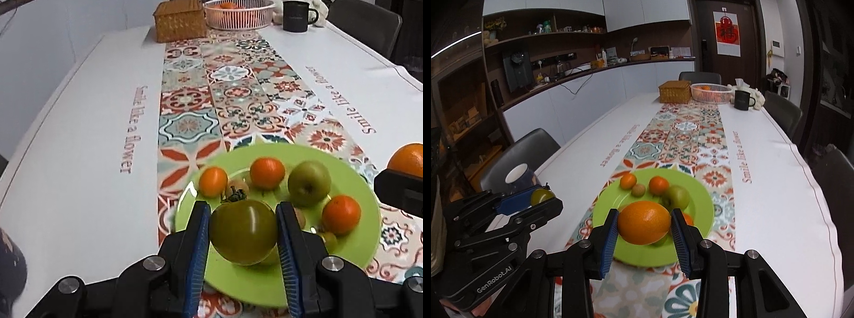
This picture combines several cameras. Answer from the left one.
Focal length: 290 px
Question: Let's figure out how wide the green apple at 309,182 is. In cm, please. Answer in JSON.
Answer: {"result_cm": 4.7}

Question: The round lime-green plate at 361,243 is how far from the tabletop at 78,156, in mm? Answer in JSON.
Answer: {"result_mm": 422}

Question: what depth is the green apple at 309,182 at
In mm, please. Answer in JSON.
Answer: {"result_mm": 296}

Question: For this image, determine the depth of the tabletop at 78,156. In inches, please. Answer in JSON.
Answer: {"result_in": 16.2}

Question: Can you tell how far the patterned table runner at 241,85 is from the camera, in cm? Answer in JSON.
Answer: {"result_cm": 57.6}

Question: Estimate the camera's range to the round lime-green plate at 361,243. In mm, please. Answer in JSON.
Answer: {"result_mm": 258}

